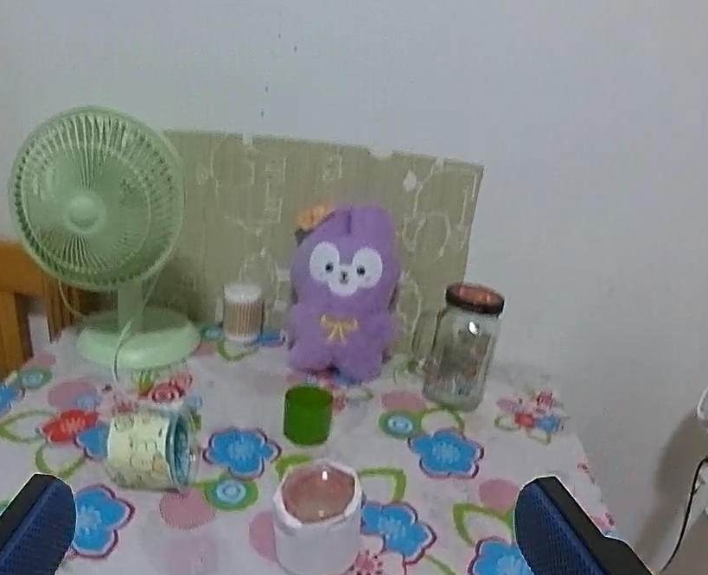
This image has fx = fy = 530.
Now find how far point <611, 291> is from point <47, 468>. (Unit: cm) Number only. 76.4
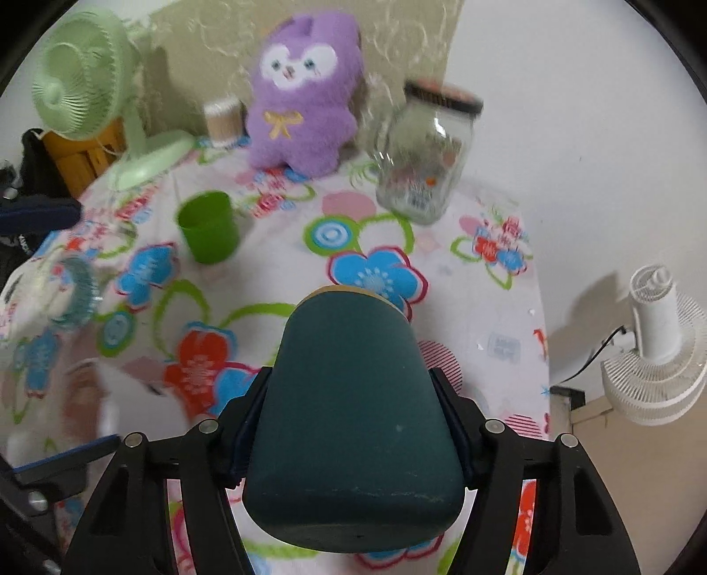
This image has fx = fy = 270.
Now find how far point <222, 458> is from point <461, 438>. (Unit: cm) Number only. 7.3
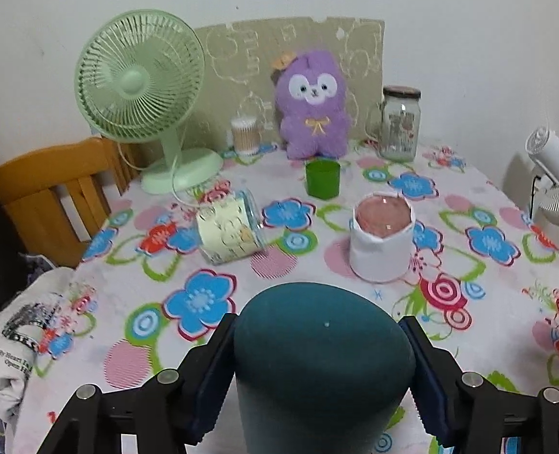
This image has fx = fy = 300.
Now find how far point <358, 419> is from point <290, 54>. (Unit: cm) Number only. 62.4
